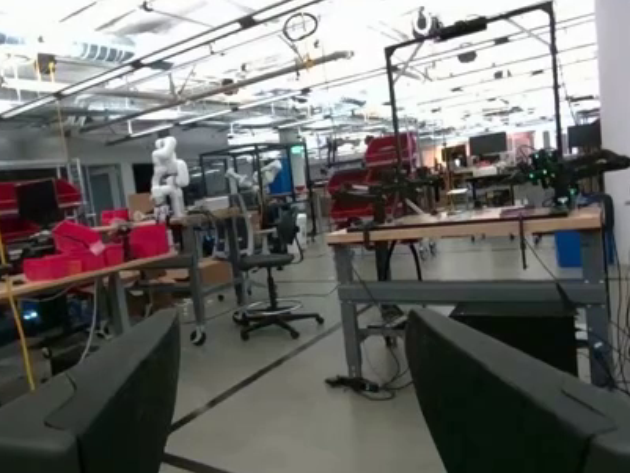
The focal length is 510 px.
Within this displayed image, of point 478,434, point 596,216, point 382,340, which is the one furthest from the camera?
point 382,340

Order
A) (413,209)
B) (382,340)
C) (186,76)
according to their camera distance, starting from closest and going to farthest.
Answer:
(413,209) < (382,340) < (186,76)

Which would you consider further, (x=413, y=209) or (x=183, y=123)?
(x=183, y=123)

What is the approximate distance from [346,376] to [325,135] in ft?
9.440

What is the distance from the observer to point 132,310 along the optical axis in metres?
3.563

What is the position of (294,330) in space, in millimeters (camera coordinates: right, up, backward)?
(-151, -642, -3468)

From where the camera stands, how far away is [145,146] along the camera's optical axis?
16.046 feet

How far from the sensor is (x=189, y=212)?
3409 mm

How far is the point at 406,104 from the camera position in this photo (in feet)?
13.876

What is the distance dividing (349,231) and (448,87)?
2269 millimetres

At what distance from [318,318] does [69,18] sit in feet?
10.375

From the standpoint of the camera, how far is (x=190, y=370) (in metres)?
2.925

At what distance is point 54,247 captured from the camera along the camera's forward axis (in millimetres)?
2769

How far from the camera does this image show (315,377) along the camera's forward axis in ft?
9.067

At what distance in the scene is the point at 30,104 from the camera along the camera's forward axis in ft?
14.236

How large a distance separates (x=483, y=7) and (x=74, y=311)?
4221mm

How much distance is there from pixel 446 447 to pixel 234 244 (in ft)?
12.256

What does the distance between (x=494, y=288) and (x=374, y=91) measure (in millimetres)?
2918

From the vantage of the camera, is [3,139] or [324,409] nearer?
[324,409]

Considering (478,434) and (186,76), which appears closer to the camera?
(478,434)

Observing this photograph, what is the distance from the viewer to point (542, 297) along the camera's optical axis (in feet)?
7.725

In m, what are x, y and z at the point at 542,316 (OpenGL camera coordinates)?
(0.973, -0.349, -2.350)

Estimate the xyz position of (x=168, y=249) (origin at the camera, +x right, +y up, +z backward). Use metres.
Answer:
(-0.900, -0.077, -3.022)
